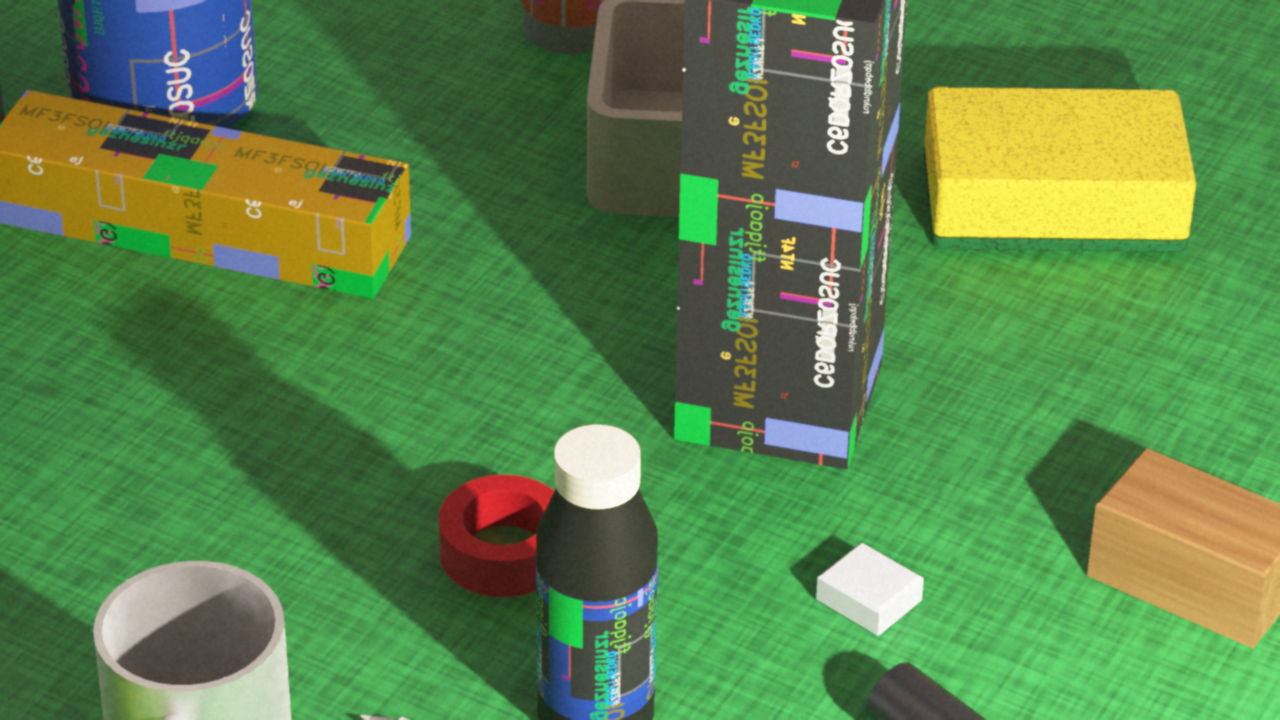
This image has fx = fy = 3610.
As far as I can tell, the bottle at (596, 583) is 1.3 m from the camera.
From the sponge at (1058, 170) to the point at (378, 336) it is 0.3 m.
From the lens, the box at (203, 193) is about 1.5 m away.
Along the camera's viewing axis, the point at (688, 417) is 1.5 m out.
The actual distance between the box at (203, 193) and the bottle at (596, 583) is close to 0.3 m.
From the viewpoint of this photo, the sponge at (1058, 170) is 1.6 m away.
The distance from the camera to the point at (841, 488) is 1.4 m.
